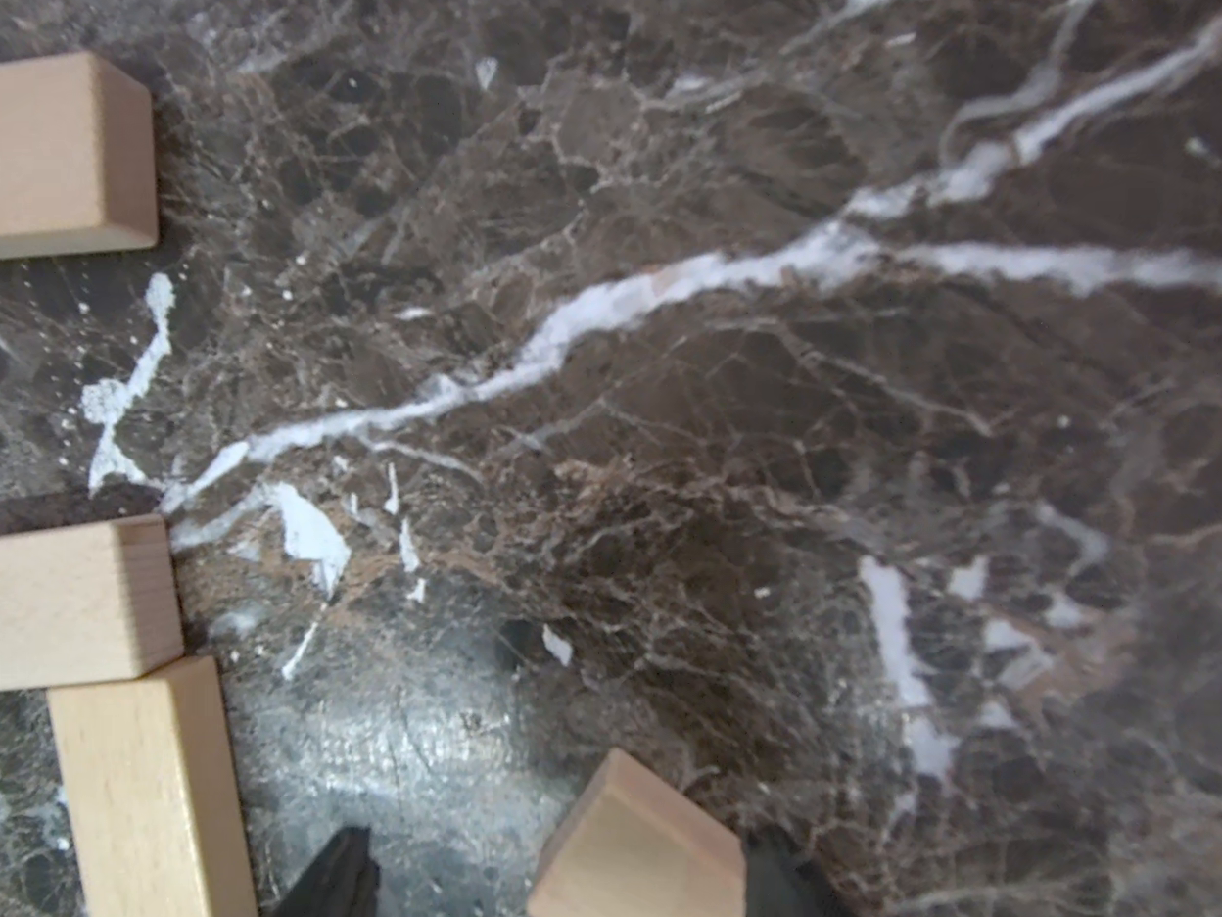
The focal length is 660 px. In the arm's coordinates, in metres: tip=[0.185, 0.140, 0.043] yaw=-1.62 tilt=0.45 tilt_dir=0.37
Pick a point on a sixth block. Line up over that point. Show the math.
Sixth block: pixel (651, 879)
Where the gripper would land: (585, 782)
Offset right in the image ≈ 0.012 m
Offset up in the image ≈ -0.013 m
Image right, in the arm's axes = (cos(yaw), sin(yaw)) = (cos(-1.62), sin(-1.62)) = (-0.049, -0.999)
Image up, in the arm's axes = (-sin(yaw), cos(yaw)) = (0.999, -0.049)
Move = offset right * image right + offset up * image up = 0.012 * (-0.049, -0.999) + (-0.013) * (0.999, -0.049) = (-0.014, -0.011) m
Goal = tip + move = (0.185, 0.140) + (-0.014, -0.011) = (0.171, 0.129) m
Length of the move = sqrt((-0.014)^2 + (-0.011)^2) = 0.018 m
Lined up before moving (within 0.02 m)? 0.018 < 0.02, so yes
